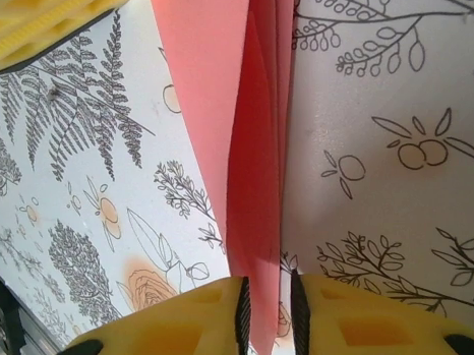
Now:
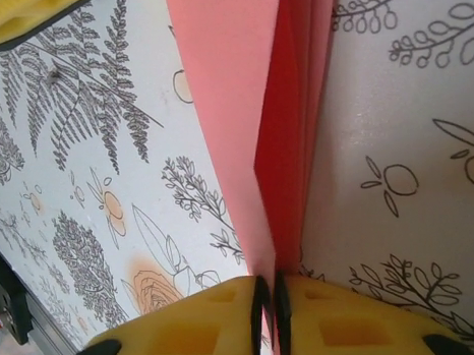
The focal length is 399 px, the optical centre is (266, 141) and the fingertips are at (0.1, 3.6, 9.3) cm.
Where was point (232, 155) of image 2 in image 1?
[214, 156]
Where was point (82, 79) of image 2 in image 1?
[80, 96]
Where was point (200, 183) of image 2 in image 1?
[188, 183]
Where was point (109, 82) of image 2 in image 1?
[105, 98]
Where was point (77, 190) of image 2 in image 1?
[74, 199]
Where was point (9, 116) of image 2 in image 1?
[7, 133]
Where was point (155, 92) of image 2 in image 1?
[147, 104]
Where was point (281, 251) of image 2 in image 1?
[259, 237]
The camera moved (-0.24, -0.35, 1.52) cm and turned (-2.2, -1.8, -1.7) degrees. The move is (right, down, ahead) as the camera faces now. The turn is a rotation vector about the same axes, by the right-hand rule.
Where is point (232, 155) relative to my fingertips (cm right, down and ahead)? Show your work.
In image 1: (214, 156)
Lens distortion: small, but there's too little parallax to triangulate reliably
Estimated depth ~ 8.7 cm
Right of the camera = (x - centre x) * depth / focal length = (232 - 266) * 8.7 / 399 = -0.7 cm
Down from the camera = (y - centre y) * depth / focal length = (155 - 141) * 8.7 / 399 = 0.3 cm
From the fingertips = (right, down, depth) - fingertips = (-0.7, 0.3, 8.7) - (0.1, 3.6, 9.3) = (-0.8, -3.3, -0.6) cm
Between the fingers? no
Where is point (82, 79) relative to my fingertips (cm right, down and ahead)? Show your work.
In image 1: (80, 96)
Lens distortion: small
Without the rotation = (80, 96) rotated by (2.2, 1.8, 1.7) degrees = (96, 76)
Shift in x = 96 - 82 = 14 px
Pixels from centre = 96 - 266 = -170 px
Depth = (focal length * move right - pixels from centre * move ahead) / shift = (399 * (-0.24) - (-170) * 1.52) / 14 = (-95.76 - (-258.4)) / 14 = 162.64 / 14 = 11.6 cm
Right of the camera = (x - centre x) * depth / focal length = (82 - 266) * 11.6 / 399 = -5.3 cm
Down from the camera = (y - centre y) * depth / focal length = (79 - 141) * 11.6 / 399 = -1.8 cm
From the fingertips = (right, down, depth) - fingertips = (-5.3, -1.8, 11.6) - (0.1, 3.6, 9.3) = (-5.4, -5.4, 2.3) cm
Between the fingers? no
